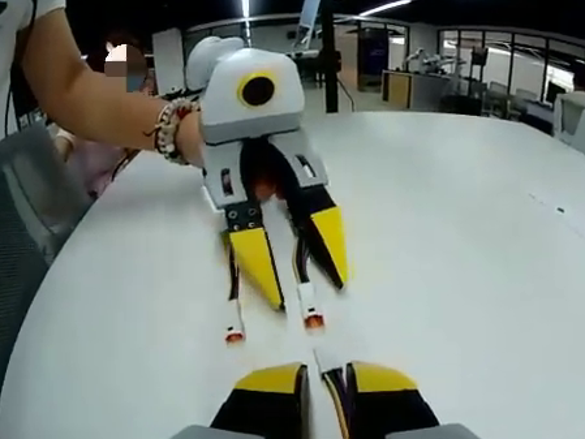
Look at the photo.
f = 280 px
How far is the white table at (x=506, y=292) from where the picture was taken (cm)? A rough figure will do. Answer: Around 14 cm.
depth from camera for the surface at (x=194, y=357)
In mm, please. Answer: Looks like 131 mm.
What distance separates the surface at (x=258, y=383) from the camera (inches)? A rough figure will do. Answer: I'd estimate 3 in.
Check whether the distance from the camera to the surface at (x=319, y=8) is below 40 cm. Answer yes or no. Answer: no
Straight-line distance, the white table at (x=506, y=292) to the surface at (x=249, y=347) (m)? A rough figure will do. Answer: It's about 0.17 m.
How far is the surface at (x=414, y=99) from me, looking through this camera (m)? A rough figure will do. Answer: About 4.36 m from the camera.
